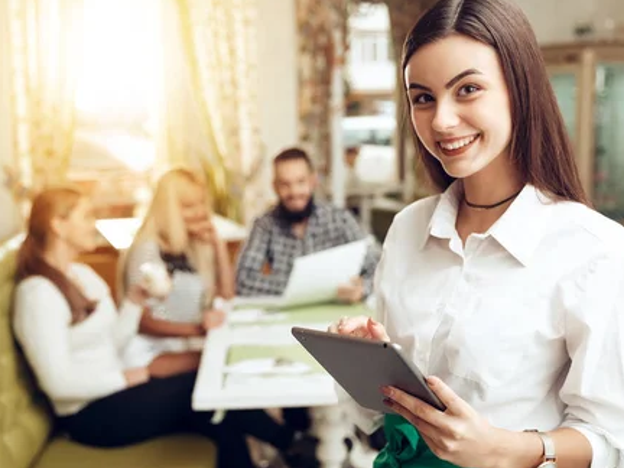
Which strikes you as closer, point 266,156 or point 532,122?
point 532,122

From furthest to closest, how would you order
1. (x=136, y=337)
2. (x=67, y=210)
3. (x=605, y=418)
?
(x=136, y=337) > (x=67, y=210) > (x=605, y=418)

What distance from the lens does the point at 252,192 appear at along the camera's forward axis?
4662 mm

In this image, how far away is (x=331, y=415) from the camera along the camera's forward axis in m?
2.48

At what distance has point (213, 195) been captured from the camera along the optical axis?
4680 mm

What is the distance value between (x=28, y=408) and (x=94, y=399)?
0.21 metres

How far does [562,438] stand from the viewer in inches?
41.0

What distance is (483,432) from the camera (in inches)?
38.8

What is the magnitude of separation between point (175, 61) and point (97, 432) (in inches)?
103

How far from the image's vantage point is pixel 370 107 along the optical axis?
8.05 metres

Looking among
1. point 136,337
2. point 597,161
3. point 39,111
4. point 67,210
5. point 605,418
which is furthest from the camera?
point 597,161

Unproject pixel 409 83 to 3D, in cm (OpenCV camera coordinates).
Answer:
(13, -20, 111)

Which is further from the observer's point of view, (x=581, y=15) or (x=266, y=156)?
(x=581, y=15)

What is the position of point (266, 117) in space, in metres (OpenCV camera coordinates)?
(-0.26, -0.66, 4.67)

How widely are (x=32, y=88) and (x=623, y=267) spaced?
367cm

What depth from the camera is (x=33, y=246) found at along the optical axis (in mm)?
2579

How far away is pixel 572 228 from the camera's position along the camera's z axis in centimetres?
107

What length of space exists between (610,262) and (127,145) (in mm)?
4038

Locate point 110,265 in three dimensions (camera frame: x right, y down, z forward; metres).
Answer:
(-1.05, 0.16, 4.28)

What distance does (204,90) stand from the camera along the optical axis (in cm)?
457

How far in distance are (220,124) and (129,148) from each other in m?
0.59

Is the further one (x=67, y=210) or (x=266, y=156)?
(x=266, y=156)

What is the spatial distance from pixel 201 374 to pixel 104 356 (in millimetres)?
484
